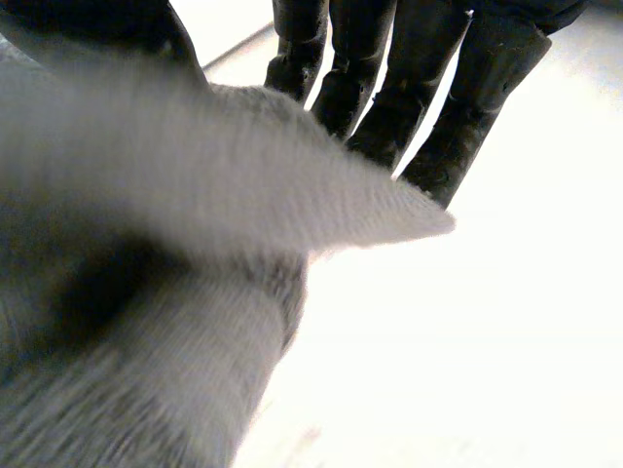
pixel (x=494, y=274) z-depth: 24.1 in
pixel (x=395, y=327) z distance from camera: 22.1 in
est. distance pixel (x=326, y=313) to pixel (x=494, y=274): 10.9 in
